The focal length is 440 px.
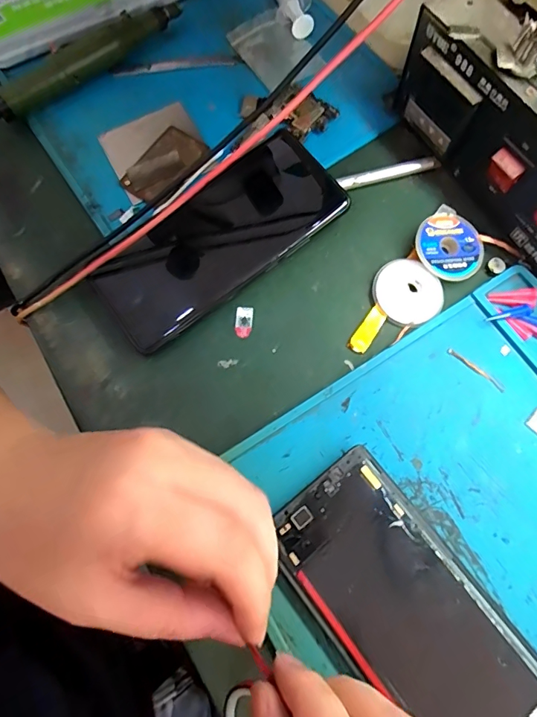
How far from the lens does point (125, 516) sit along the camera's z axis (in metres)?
0.156

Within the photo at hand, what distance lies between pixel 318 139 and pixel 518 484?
0.851 ft

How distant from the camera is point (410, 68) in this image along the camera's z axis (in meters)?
0.266

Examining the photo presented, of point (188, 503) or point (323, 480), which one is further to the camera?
point (323, 480)

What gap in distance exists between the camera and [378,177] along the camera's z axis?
298mm

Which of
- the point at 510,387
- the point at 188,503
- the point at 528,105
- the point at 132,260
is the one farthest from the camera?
the point at 132,260

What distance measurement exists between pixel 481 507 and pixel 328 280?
0.524 ft

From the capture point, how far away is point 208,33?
35.3 centimetres

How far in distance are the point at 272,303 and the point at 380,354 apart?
0.249 ft

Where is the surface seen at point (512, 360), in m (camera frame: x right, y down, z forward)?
(0.149, 0.001, 0.264)

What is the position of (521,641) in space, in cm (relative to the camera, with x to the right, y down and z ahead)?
(12.4, 13.8, 22.2)

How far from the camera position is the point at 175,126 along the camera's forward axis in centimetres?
31.7

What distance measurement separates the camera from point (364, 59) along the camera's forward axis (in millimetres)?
330

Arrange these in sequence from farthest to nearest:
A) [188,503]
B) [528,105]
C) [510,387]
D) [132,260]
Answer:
[132,260] > [510,387] > [528,105] > [188,503]

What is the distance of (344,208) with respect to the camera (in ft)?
0.921

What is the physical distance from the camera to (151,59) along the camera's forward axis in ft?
1.103

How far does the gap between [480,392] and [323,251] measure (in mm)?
132

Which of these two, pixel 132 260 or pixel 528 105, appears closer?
pixel 528 105

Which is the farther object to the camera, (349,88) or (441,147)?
(349,88)

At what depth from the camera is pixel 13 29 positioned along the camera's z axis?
324 mm

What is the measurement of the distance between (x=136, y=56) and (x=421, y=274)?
0.901 feet

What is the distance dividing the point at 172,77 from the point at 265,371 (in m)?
0.238

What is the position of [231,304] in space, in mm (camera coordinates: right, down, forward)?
(-23, -35, 284)
